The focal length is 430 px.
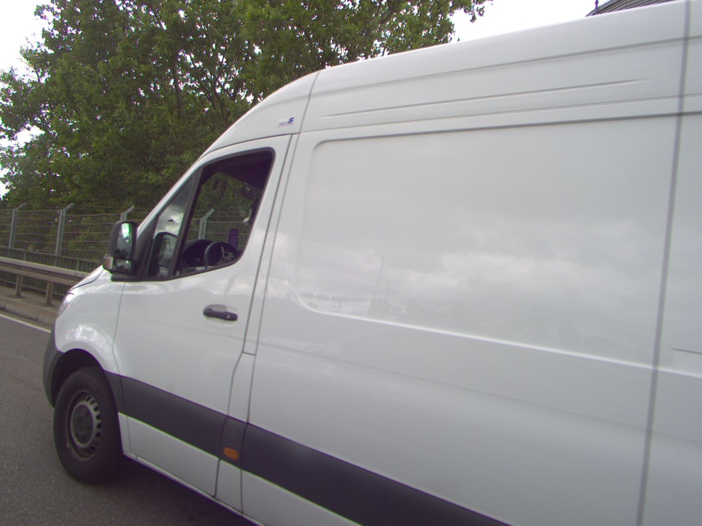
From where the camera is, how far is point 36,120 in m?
19.3

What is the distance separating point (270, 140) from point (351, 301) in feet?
3.38

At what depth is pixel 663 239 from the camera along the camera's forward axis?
1271 mm

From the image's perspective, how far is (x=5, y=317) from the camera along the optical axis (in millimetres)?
7821

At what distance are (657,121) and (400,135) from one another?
2.93ft

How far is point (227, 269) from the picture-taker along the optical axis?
229cm

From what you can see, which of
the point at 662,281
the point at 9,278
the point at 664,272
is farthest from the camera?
the point at 9,278

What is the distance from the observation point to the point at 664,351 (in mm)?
1246

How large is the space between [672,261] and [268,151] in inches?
69.3

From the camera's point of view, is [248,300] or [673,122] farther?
[248,300]

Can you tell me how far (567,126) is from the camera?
1.49 meters

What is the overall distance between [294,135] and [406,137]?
0.62 m

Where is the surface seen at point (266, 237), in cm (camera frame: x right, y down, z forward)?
(-57, -16, 292)

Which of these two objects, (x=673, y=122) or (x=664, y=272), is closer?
(x=664, y=272)

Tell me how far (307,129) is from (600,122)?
1.28m

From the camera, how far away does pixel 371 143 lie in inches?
77.7

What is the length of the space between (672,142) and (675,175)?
116mm

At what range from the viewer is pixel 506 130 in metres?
1.59

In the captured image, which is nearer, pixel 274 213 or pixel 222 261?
pixel 222 261

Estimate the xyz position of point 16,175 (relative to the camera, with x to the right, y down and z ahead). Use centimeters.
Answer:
(-1271, -318, 1605)

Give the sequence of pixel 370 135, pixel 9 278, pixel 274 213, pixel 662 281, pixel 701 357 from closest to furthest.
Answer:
1. pixel 701 357
2. pixel 662 281
3. pixel 370 135
4. pixel 274 213
5. pixel 9 278

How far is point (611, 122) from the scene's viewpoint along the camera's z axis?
1441 millimetres

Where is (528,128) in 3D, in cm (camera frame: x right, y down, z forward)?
(62, -45, 156)
